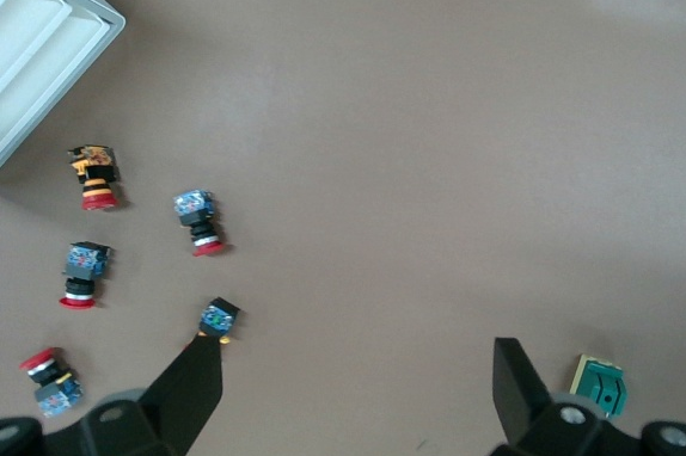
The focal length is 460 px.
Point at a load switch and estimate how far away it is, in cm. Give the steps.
Position in the image: (600, 384)
Endpoints: (593, 401), (611, 363)
Size in the image = sqrt((611 - 593)^2 + (401 - 363)^2) = 42 px
Actual size: about 4.9 cm
Depth = focal length * actual size / size in the image = 460 * 4.9 / 42 = 53.7 cm
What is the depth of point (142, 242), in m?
0.583
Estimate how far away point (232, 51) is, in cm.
57.0
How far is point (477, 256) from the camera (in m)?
0.576
